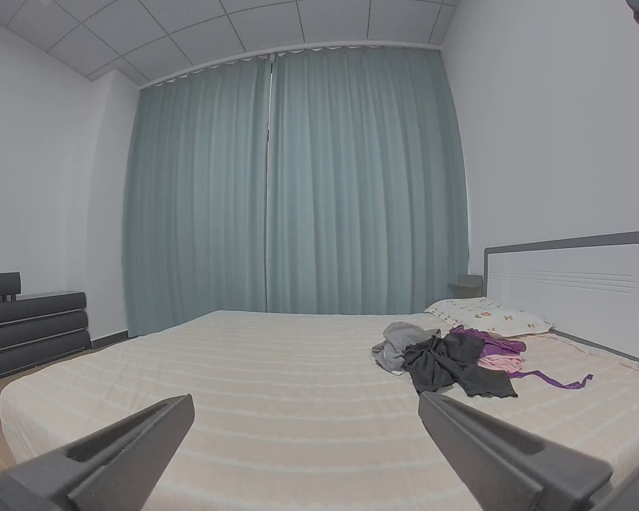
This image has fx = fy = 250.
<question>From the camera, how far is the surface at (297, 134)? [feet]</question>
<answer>Estimated at 6.7 feet.</answer>
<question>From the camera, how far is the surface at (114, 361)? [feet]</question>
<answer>Estimated at 2.1 feet.</answer>
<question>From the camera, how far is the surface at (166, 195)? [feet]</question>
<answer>Estimated at 7.0 feet.</answer>
